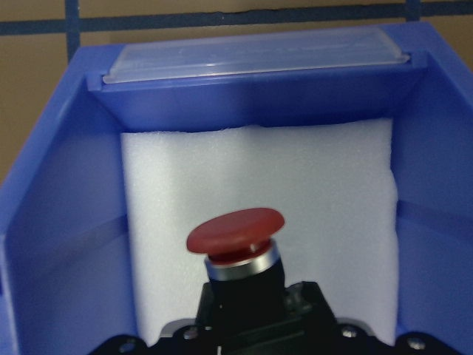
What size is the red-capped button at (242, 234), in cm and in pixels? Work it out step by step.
Actual size ~ 4.2 cm
Opposite edges: (188, 248), (283, 224)
Size in pixels = sqrt((283 - 188)**2 + (248 - 224)**2) = 98 px
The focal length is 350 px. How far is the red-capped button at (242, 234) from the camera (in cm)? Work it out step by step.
Distance = focal length * actual size / size in pixels = 350 * 4.2 / 98 = 15.0 cm
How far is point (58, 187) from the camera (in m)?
0.166
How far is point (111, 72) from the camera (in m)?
0.189
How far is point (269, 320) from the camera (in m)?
0.126
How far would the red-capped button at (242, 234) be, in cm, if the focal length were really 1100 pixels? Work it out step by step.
Distance = focal length * actual size / size in pixels = 1100 * 4.2 / 98 = 47.1 cm
